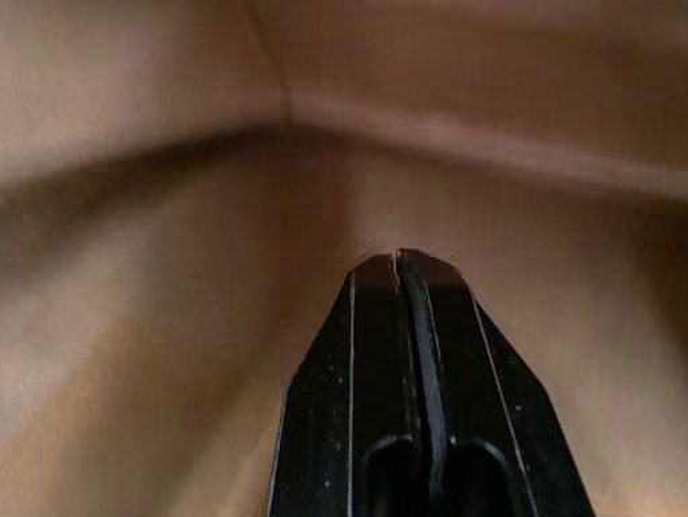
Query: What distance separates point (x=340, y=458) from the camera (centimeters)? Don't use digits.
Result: six centimetres
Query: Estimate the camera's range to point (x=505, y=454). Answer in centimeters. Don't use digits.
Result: six centimetres
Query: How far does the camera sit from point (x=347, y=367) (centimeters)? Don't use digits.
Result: seven centimetres
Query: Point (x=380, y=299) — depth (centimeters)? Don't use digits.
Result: eight centimetres
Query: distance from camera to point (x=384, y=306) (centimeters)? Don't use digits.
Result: eight centimetres
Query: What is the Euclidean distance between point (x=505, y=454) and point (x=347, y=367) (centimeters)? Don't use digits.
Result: two centimetres
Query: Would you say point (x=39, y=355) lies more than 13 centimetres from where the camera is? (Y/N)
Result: N
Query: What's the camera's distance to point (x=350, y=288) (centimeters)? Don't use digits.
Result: eight centimetres
